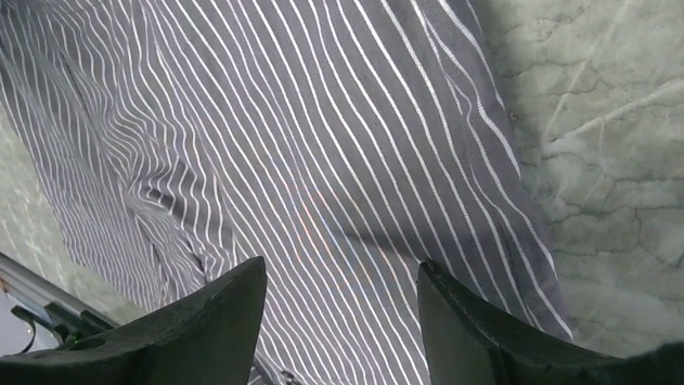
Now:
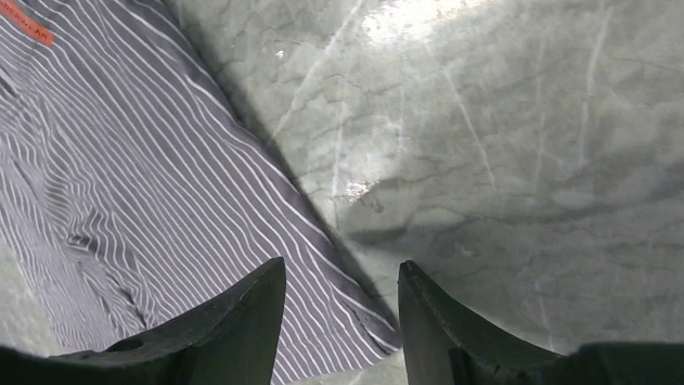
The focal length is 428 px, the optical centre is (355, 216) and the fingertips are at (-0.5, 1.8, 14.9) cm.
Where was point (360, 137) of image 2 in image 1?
out of view
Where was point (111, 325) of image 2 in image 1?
[158, 275]
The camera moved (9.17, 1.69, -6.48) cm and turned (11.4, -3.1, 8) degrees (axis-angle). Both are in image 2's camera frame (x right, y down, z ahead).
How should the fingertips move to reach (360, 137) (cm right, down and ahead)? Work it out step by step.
Same point in image 1: out of view, so can't triangulate
Depth ~ 13.9 cm
Right of the camera = (x - centre x) * depth / focal length = (360 - 355) * 13.9 / 428 = 0.2 cm
Down from the camera = (y - centre y) * depth / focal length = (137 - 216) * 13.9 / 428 = -2.6 cm
Offset = (right, down, depth) - fingertips = (0.2, -2.6, 13.9) - (-0.5, 1.8, 14.9) = (0.7, -4.4, -1.0) cm
Between the fingers? no
